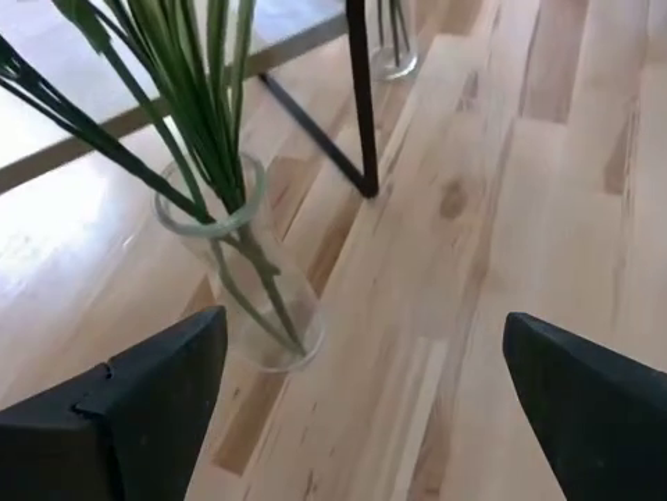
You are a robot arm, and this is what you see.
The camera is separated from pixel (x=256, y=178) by 18.3 cm.
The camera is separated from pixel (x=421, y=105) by 39.6 cm.
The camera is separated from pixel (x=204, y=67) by 16.4 cm.
